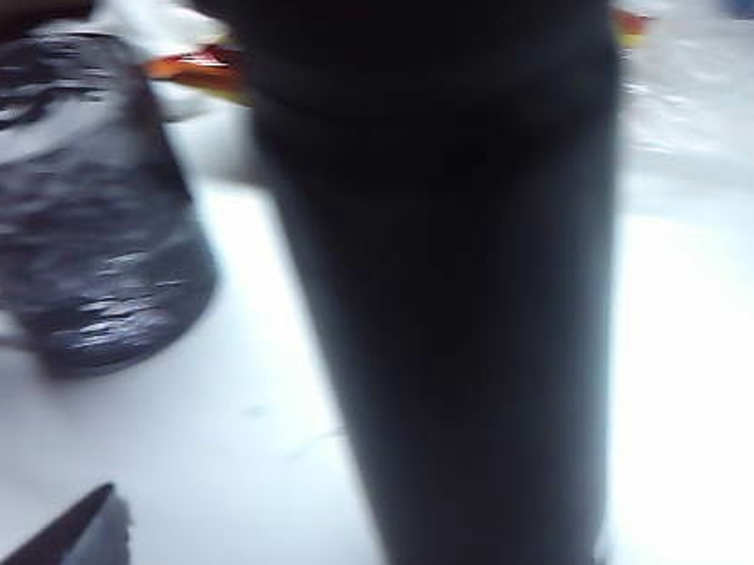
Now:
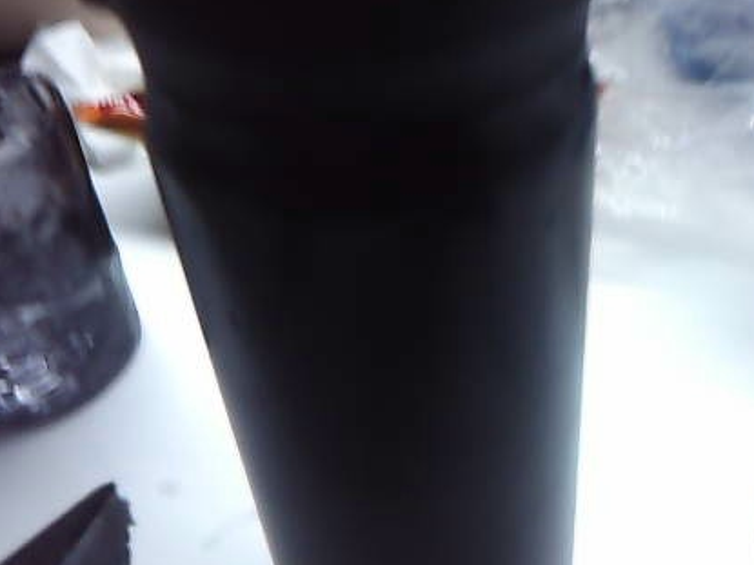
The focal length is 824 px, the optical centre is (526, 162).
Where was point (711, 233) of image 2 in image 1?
[751, 166]
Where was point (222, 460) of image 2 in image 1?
[302, 384]
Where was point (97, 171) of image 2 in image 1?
[172, 121]
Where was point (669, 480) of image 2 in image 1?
[706, 400]
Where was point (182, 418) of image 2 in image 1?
[265, 348]
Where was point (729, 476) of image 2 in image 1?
out of view
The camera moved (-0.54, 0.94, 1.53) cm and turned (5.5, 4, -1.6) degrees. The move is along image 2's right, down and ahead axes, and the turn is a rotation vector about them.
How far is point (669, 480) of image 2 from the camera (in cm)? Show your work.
In image 1: (706, 400)
Lens distortion: small
With the camera's turn undone = (706, 400) rotated by (-5.5, -4, 1.6) degrees = (644, 489)
Disparity in x = 644 - 669 = -25 px
Pixels from centre = 644 - 526 = 118 px
Depth = (focal length * move right - pixels from centre * move ahead) / disparity = (824 * (-0.54) - 118 * 1.53) / (-25) = (-444.96 - 180.54) / (-25) = -625.5 / (-25) = 25.0 cm
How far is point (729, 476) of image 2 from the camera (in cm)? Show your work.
In image 1: out of view, so can't triangulate
Depth by eye ≈ 25.0 cm
